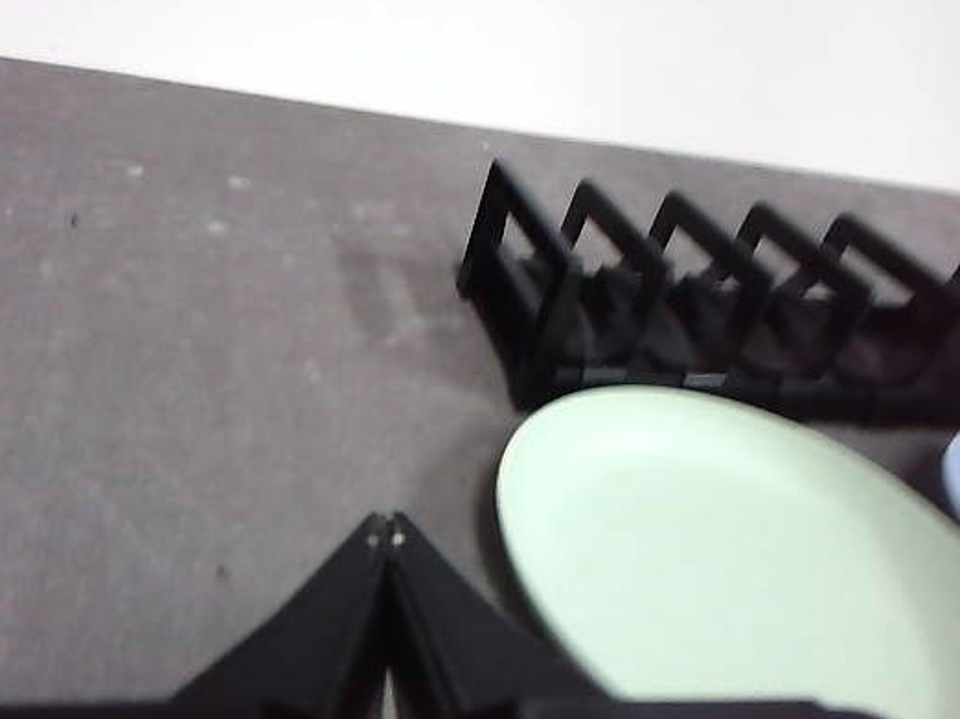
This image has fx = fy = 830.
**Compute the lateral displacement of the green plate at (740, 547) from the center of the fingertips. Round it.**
right: 6 inches

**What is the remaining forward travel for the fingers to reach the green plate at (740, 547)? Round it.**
about 7 inches

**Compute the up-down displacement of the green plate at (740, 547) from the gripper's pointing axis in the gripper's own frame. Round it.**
down: 5 inches

